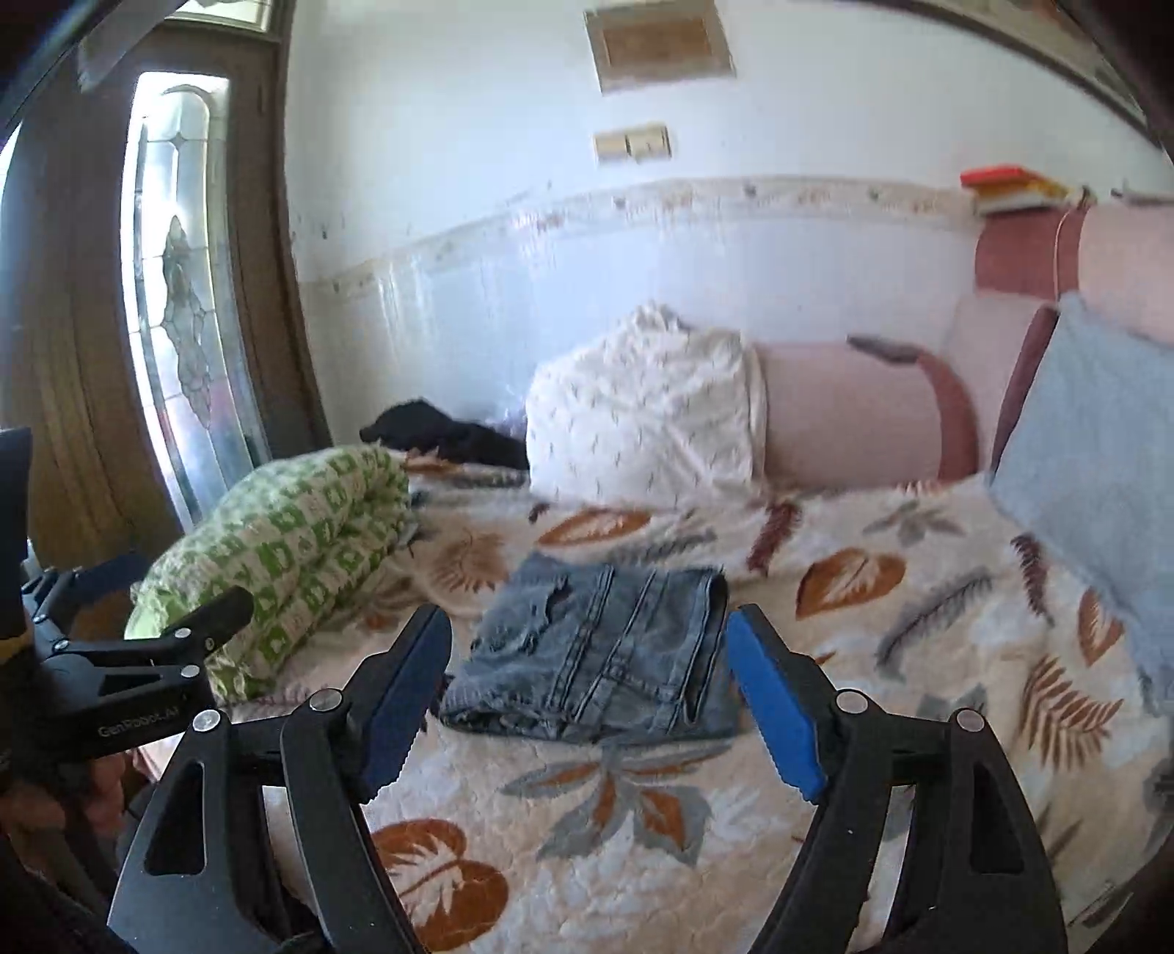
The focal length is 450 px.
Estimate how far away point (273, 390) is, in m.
1.071
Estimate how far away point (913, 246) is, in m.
0.716
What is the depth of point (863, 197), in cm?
71.1
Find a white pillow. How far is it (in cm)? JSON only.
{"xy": [654, 415], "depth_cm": 68.1}
